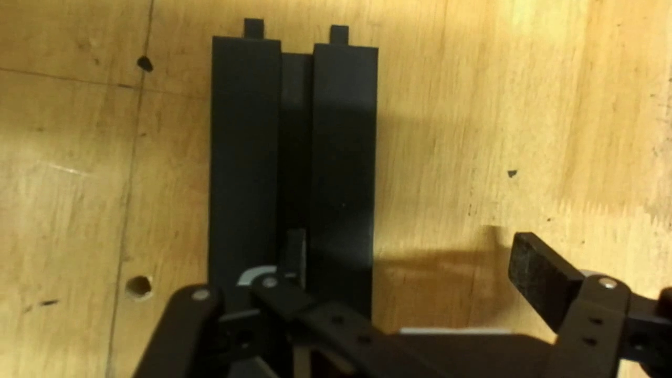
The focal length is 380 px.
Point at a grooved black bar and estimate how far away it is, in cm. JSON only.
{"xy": [346, 63], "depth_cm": 15.3}
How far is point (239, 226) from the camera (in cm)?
14.8
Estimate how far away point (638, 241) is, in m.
0.183
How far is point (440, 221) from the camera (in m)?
0.171
